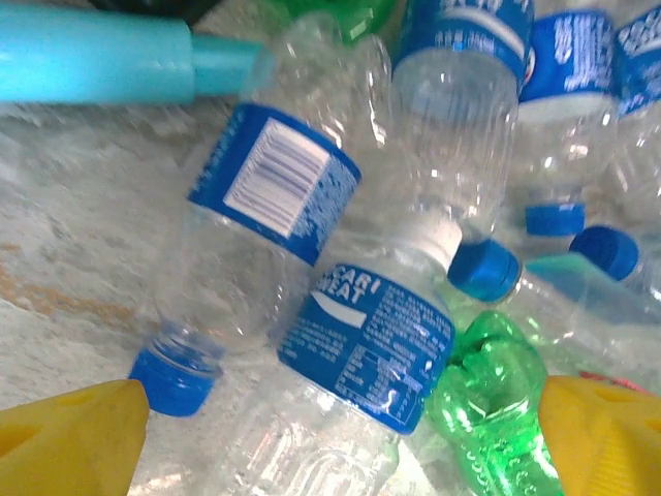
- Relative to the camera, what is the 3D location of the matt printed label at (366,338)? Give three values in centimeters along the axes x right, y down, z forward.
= 1.1, 3.2, 14.3
